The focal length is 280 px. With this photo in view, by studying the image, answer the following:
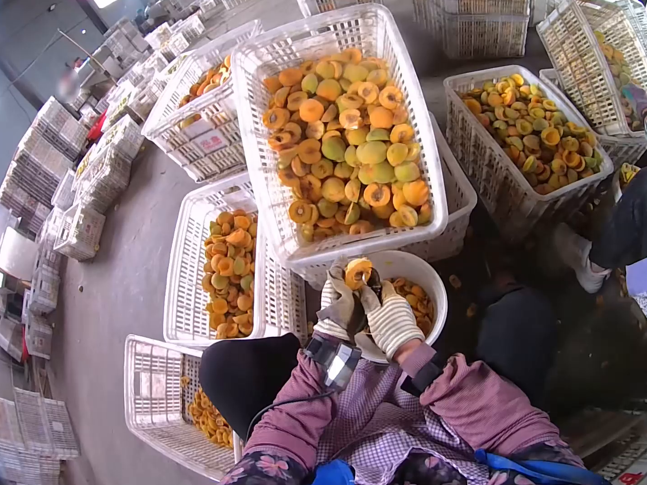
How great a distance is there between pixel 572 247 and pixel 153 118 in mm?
1374

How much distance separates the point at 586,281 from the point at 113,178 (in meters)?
2.702

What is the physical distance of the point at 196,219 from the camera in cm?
93.7

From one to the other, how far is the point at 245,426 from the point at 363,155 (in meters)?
0.603

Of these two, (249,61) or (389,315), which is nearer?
(389,315)

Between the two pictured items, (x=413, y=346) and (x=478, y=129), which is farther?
(x=478, y=129)

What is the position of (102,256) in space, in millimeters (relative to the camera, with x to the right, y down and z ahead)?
(-1680, 105, 1605)

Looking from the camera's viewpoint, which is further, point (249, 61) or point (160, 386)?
point (160, 386)

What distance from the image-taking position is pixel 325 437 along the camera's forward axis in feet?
1.299

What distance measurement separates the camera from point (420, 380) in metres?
0.341

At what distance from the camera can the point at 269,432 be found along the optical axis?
1.087 feet

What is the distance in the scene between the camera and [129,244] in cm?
143.3

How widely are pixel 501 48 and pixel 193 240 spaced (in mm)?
1735

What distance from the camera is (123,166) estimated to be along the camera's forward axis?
177.9 cm

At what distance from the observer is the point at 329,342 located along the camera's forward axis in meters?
0.407

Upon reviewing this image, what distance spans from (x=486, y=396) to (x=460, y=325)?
0.495 meters

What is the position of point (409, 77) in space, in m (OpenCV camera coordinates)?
(0.158, -0.318, 0.449)

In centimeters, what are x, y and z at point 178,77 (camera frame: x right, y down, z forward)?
(-56.4, -60.9, 80.3)

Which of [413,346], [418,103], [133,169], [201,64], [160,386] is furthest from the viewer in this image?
[133,169]

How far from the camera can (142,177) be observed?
5.496ft

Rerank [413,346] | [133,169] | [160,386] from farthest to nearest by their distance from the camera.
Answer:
1. [133,169]
2. [160,386]
3. [413,346]

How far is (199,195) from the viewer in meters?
0.913

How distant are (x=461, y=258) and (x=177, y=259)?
892 millimetres
